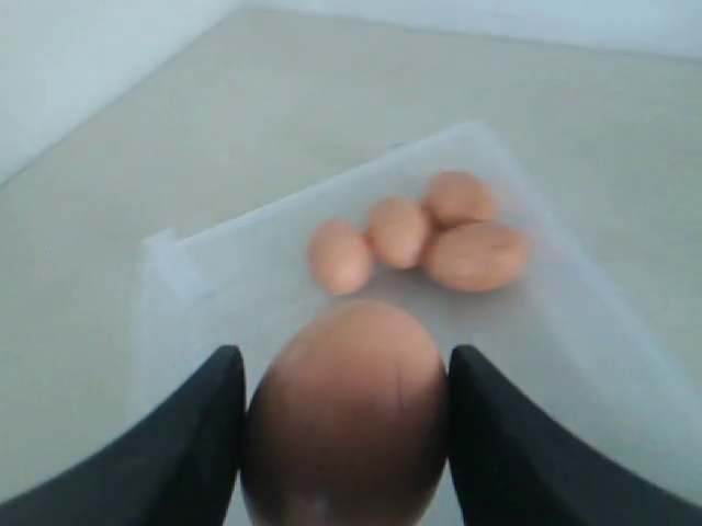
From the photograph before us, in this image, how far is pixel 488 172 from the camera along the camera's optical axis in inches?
16.67

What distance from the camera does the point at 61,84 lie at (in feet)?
2.268

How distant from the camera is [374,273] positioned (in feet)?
1.286

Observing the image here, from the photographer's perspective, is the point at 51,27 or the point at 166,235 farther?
the point at 51,27

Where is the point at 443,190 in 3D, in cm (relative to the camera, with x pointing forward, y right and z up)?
(36.3, 6.3, 3.5)

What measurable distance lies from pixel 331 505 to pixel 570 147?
38.3 cm

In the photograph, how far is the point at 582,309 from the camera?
0.321 meters

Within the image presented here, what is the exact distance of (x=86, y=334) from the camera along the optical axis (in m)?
0.450

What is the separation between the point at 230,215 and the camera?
495mm

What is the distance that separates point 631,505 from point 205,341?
1.205ft

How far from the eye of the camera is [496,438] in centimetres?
8.6

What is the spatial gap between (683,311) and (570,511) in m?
0.287

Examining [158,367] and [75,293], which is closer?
[158,367]

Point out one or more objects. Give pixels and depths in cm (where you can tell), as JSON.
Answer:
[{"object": "clear box", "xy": [248, 279]}, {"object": "brown egg", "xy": [347, 416], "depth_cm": 9.6}]

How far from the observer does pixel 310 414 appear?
9.7cm

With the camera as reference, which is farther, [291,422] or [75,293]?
[75,293]

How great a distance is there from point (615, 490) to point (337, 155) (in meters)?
0.452

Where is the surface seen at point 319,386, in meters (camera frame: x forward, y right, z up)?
(0.100, -0.005, -0.027)
